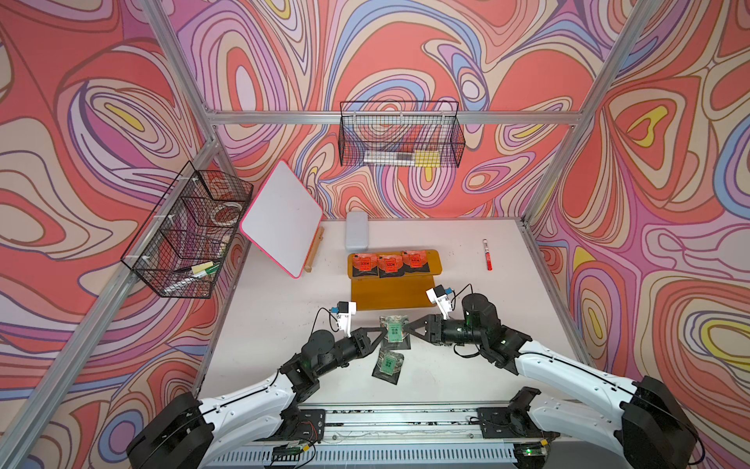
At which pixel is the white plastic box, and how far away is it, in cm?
(356, 226), 118.3 cm
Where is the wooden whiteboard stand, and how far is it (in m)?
(312, 254), 1.050 m
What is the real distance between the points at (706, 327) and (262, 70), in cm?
123.1
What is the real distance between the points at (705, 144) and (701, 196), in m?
0.10
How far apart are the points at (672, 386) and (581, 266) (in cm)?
38.3
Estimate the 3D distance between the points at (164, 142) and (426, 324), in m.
0.83
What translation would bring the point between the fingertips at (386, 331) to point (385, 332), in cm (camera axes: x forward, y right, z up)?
-0.6, -0.3, 0.0
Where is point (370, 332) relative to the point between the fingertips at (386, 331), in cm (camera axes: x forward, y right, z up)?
-2.8, -4.3, 0.6
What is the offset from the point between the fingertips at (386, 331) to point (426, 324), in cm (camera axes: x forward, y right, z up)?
-5.4, 9.7, 3.2
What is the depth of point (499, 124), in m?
0.96
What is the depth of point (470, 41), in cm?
78.4
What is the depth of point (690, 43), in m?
0.61
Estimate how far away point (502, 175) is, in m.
1.11
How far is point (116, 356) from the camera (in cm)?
61.3
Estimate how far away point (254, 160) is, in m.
1.04
